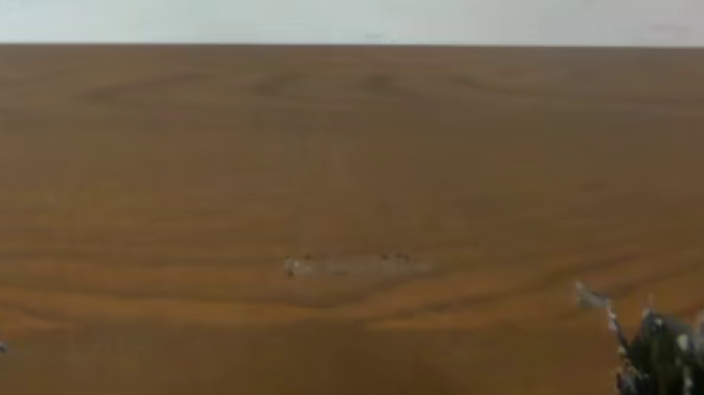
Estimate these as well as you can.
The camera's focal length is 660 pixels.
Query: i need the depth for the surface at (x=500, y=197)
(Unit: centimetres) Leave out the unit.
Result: 42.7
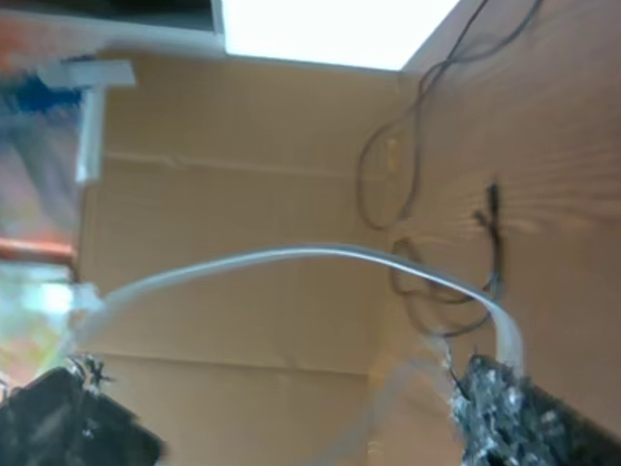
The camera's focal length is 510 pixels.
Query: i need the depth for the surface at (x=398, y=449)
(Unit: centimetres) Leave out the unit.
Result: 84.9
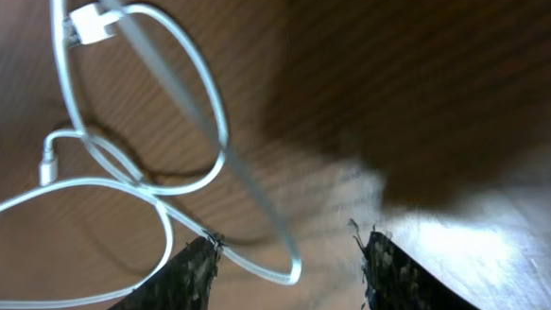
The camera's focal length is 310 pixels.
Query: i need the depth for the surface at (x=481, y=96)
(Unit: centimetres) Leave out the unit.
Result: 8.3
